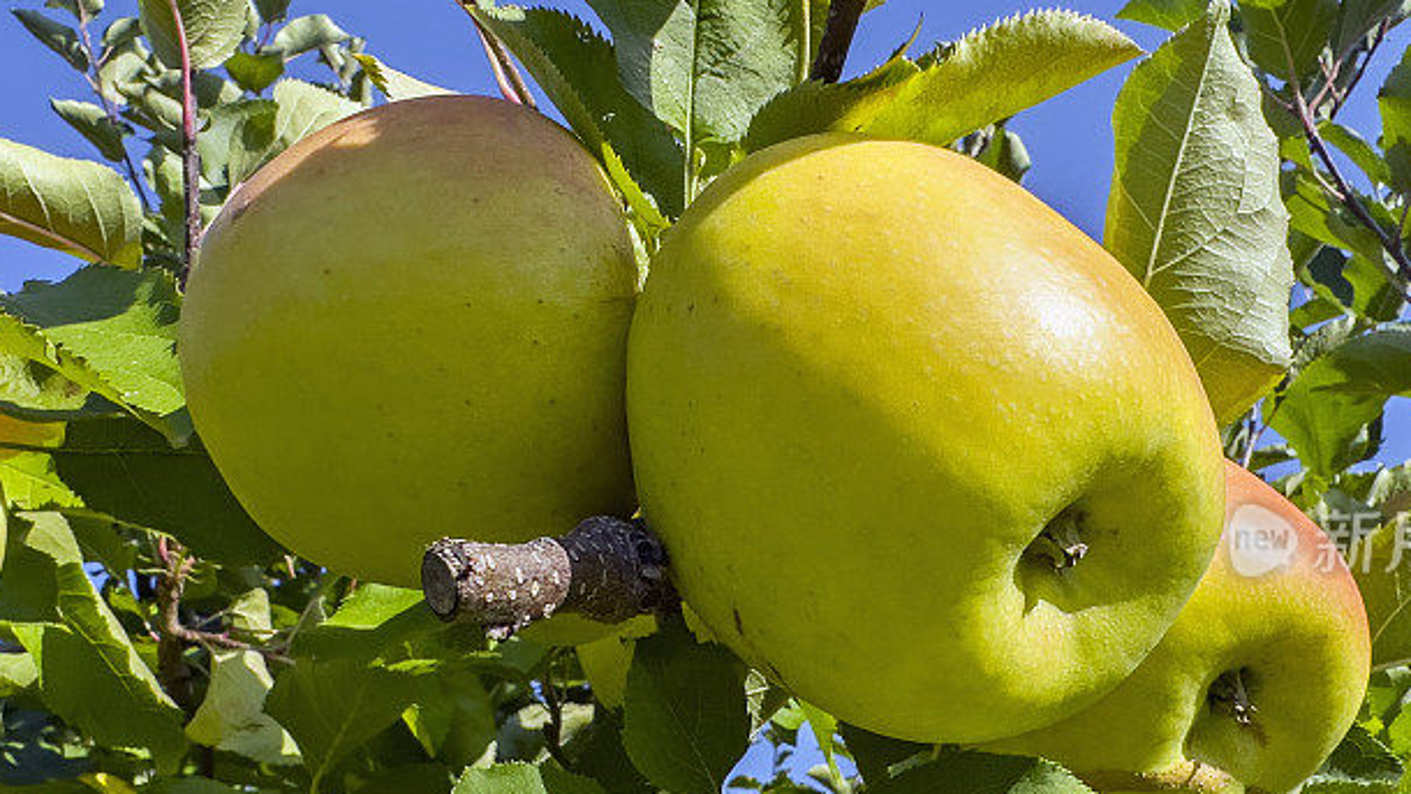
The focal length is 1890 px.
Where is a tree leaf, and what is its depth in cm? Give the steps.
Location: (1203, 207)
Edge pixels: (1176, 35), (1236, 415)
Apparent size = sqrt((1236 - 1176)^2 + (415 - 35)^2) = 385 px
Actual size ≈ 5.8 cm
Depth = focal length * actual size / apparent size = 1890 * 5.8 / 385 = 28.5 cm
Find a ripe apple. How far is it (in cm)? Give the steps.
Location: (917, 440)
Edge pixels: (699, 200), (1125, 672)
Apparent size = sqrt((1125 - 699)^2 + (672 - 200)^2) = 636 px
Actual size ≈ 7.6 cm
Depth = focal length * actual size / apparent size = 1890 * 7.6 / 636 = 22.6 cm
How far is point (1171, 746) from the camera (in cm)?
27.2
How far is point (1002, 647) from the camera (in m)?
0.23
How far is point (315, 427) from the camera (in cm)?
23.9
